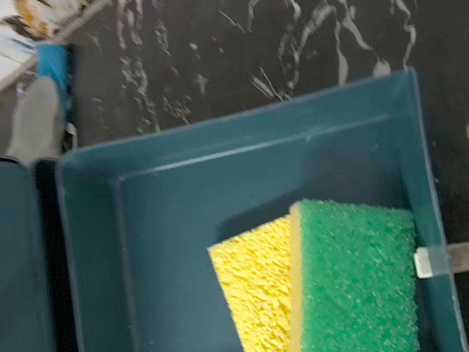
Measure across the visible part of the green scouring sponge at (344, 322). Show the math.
Real size ≈ 7.1 cm
Opposite edges: (289, 322), (416, 322)
Size in the image = 416 − 289 = 127 px
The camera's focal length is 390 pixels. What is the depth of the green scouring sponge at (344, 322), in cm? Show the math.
Distance = focal length × real size / size in the image = 390 × 7.1 / 127 = 21.8 cm
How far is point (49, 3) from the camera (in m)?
0.47
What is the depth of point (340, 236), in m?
0.22
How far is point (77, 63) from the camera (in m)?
0.46
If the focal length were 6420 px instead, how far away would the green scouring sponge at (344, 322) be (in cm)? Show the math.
Distance = focal length × real size / size in the image = 6420 × 7.1 / 127 = 358.9 cm
